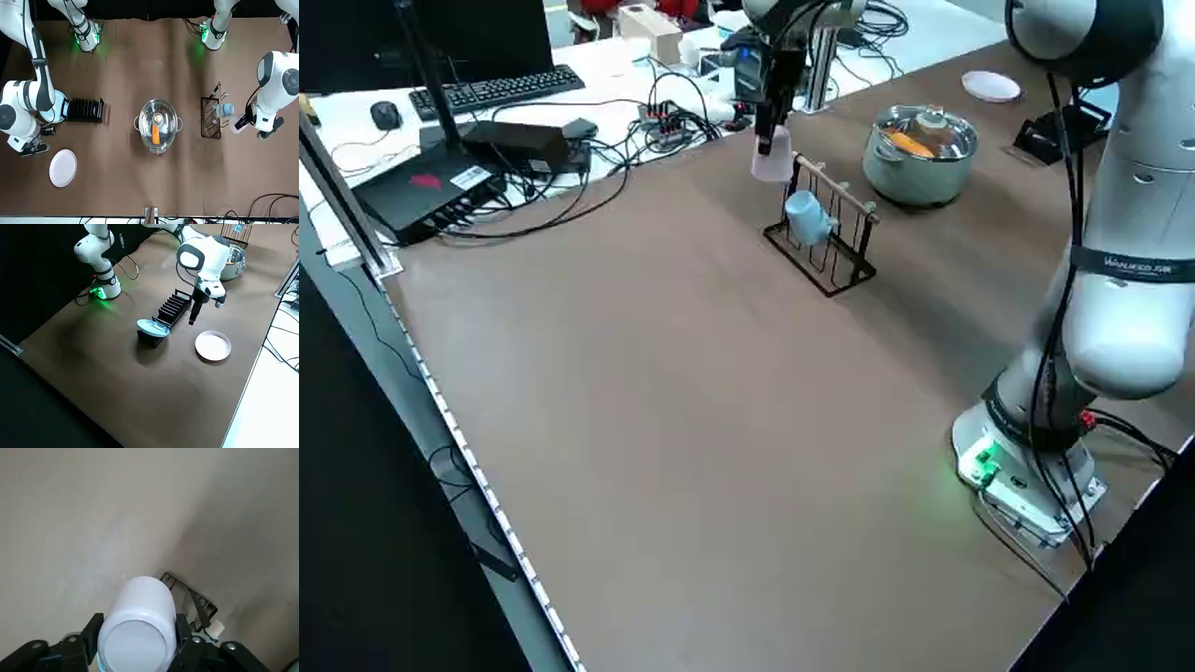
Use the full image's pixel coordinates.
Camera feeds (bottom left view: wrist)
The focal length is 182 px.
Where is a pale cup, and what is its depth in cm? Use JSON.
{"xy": [137, 628], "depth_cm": 12.4}
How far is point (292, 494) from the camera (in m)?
0.35
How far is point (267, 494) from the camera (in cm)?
34.8
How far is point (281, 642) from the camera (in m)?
0.38
